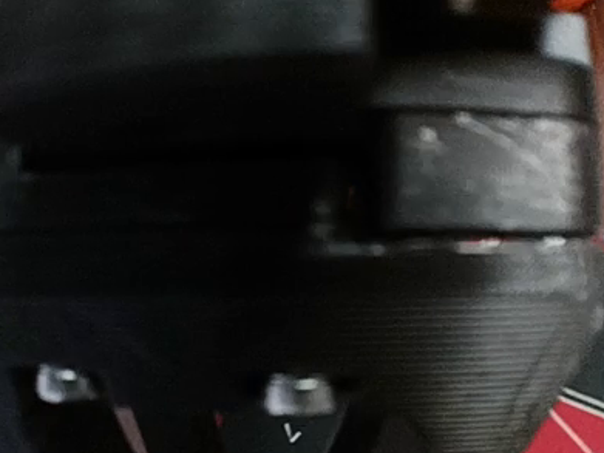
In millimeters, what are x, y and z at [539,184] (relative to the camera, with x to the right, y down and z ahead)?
(17, -3, 35)

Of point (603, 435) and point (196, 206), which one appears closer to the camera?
point (196, 206)

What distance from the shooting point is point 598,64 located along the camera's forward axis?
348 mm

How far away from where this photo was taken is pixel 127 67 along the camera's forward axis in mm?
27

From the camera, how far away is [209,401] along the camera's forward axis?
0.131 feet

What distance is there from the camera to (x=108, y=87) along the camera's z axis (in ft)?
0.091

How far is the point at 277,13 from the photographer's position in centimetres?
2.6

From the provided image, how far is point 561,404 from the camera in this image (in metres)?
0.251

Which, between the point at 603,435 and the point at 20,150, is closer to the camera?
the point at 20,150

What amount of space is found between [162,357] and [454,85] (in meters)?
0.030

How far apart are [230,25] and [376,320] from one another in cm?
2.3

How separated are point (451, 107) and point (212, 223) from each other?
0.019m

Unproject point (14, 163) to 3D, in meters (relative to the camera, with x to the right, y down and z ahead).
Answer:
(-0.023, -0.006, 0.038)

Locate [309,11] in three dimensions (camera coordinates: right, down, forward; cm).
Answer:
(0.1, -1.1, 2.5)

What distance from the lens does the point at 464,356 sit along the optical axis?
0.123 feet

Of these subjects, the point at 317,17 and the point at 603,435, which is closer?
the point at 317,17

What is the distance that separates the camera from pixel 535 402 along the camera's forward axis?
3.8cm

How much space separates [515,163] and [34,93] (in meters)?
0.032

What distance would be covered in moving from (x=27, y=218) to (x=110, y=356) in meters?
0.013

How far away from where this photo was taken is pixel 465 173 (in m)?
0.035

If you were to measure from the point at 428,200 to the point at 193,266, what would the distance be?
1.8 cm
